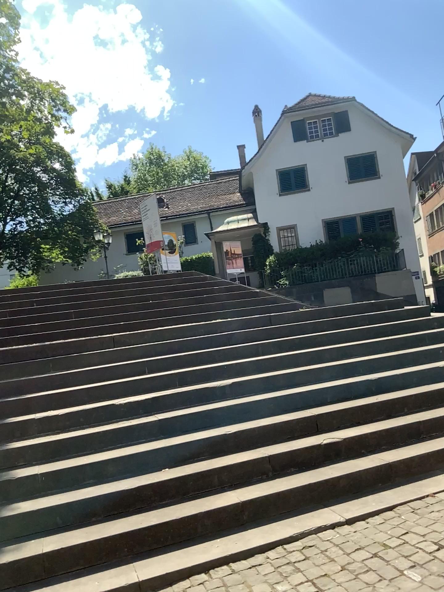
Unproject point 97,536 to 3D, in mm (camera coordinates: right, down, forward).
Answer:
(-755, 1453, 2959)

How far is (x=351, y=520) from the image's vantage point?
3.03 meters

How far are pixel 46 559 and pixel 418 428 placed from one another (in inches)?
120

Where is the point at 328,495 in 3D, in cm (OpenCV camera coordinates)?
(72, 137, 337)

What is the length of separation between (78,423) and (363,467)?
2.31 meters

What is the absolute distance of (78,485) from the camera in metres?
3.40

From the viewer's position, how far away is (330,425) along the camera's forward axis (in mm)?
4172

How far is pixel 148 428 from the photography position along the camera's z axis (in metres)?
4.08

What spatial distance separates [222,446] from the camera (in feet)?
12.7

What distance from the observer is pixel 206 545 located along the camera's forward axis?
290 centimetres

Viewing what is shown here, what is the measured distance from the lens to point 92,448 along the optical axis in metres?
3.79

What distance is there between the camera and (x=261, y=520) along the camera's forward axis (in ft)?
10.3

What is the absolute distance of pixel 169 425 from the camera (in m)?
4.12

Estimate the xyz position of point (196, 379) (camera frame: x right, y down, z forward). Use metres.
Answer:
(-0.26, 0.85, 4.96)

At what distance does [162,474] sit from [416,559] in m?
1.74
